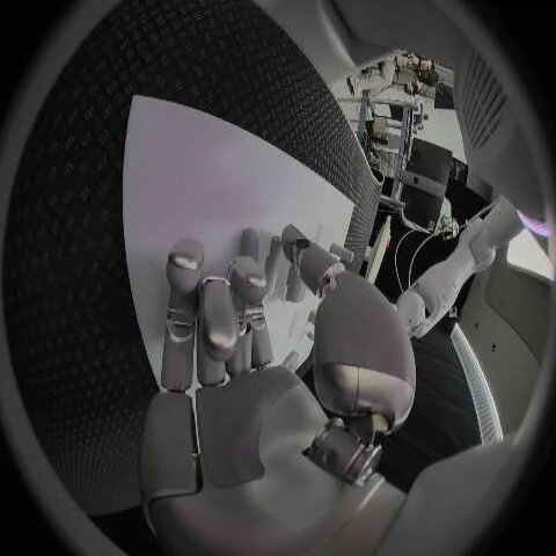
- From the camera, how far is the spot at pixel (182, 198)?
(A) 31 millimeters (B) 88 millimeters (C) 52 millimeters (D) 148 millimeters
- B
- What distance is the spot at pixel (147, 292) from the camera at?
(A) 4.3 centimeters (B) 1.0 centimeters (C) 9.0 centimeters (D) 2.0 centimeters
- C
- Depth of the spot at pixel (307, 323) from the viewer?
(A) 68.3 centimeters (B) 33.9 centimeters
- B
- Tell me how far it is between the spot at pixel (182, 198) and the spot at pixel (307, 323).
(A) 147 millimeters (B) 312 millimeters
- B
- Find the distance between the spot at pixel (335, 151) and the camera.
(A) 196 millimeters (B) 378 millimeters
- A
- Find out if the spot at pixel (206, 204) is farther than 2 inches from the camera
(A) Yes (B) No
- A
